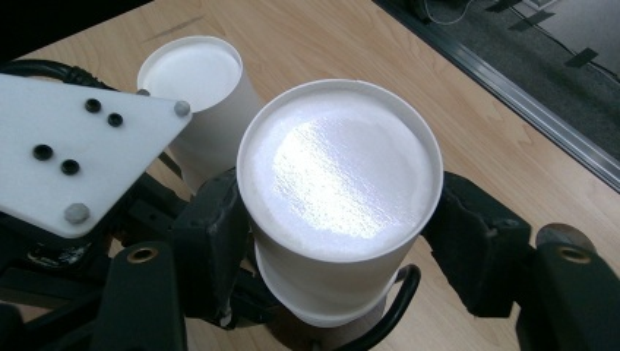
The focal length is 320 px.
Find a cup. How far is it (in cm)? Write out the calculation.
Position in the image: (341, 168)
Endpoints: (242, 147), (411, 243)
Apparent size = √((411 − 242)² + (243 − 147)²) = 194 px
Actual size ≈ 5.2 cm
Depth = focal length × actual size / apparent size = 320 × 5.2 / 194 = 8.6 cm
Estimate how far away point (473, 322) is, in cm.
25.2
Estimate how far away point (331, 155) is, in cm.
9.0
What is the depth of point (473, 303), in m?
0.074
